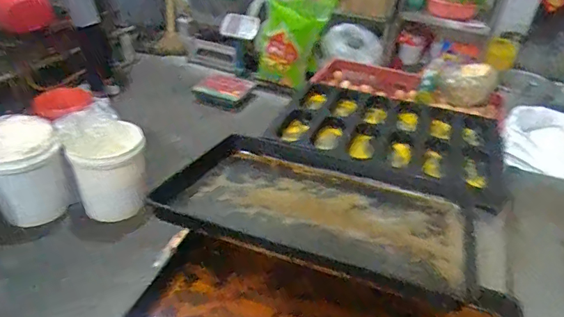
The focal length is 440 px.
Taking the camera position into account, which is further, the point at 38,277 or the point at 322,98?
the point at 38,277

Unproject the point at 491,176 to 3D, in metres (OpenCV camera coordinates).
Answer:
(0.558, 0.049, 1.177)

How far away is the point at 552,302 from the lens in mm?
920

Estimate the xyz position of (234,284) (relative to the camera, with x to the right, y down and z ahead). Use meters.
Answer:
(-0.087, 0.230, 0.803)

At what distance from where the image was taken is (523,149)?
133.2 centimetres

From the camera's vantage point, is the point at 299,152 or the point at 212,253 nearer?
the point at 212,253

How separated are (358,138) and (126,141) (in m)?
1.087

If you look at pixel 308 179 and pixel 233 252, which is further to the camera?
pixel 308 179

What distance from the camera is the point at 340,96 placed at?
1475 mm

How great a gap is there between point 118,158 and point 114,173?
14.1 cm

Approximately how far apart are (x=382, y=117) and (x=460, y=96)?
0.360m

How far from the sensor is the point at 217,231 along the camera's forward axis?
31.99 inches

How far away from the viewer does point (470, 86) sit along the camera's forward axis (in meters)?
1.550

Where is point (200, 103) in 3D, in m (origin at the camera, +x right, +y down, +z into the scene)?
(-0.536, -0.365, 2.913)

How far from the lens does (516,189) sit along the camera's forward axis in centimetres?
115.7

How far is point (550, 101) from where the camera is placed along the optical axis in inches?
99.90

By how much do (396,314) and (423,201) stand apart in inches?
15.00

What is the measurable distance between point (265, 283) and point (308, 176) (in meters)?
0.341

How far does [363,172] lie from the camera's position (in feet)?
3.615

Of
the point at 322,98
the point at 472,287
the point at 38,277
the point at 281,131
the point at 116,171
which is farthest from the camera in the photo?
the point at 116,171

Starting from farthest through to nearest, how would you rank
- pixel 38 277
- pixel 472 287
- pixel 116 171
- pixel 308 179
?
pixel 116 171
pixel 38 277
pixel 308 179
pixel 472 287

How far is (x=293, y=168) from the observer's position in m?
1.096

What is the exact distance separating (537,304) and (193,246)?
0.720m
